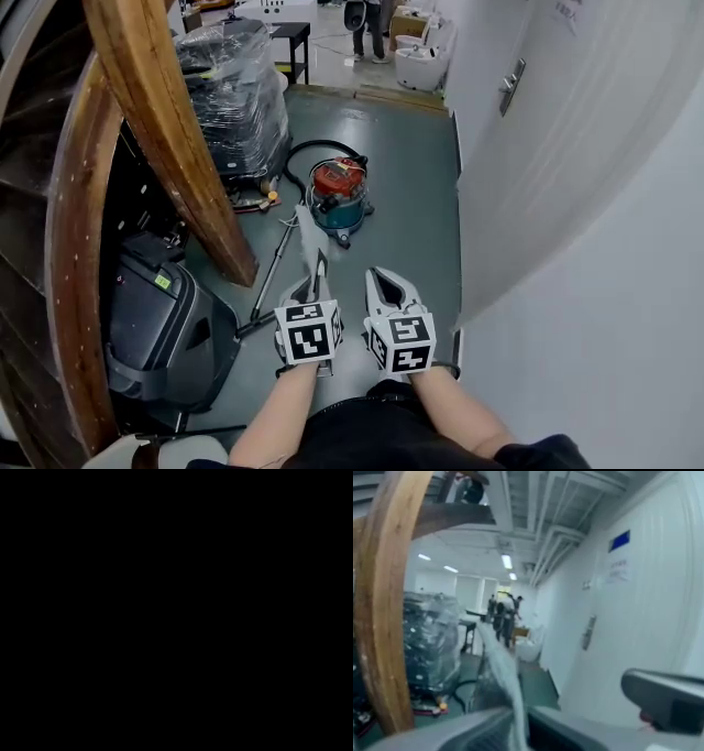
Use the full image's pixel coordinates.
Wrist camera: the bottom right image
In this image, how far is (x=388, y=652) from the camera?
15.38 inches

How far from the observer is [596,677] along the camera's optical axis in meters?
0.98

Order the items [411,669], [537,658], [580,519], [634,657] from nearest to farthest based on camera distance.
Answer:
[634,657] < [411,669] < [580,519] < [537,658]

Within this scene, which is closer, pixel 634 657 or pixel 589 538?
pixel 634 657

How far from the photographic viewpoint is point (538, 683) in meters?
1.95

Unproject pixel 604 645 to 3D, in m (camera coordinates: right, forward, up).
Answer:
(0.589, 1.006, -0.245)

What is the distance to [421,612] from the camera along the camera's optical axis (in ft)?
2.73

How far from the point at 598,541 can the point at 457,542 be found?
11.402 ft

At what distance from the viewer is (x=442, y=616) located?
101.2 cm

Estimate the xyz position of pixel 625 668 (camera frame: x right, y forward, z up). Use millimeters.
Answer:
(591, 724, -322)

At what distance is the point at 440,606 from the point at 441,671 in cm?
56.0

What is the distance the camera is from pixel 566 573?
2.67 meters

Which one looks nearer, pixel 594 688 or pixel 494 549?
pixel 594 688

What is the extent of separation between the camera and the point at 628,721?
0.54 meters

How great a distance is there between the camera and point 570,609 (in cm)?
201.4

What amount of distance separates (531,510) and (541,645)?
2.77m

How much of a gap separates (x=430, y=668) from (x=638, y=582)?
1.62 m
